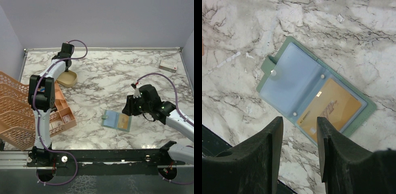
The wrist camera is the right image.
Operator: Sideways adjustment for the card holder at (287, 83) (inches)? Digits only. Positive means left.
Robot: 0.9
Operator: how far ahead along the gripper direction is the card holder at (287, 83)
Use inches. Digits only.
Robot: 3.7
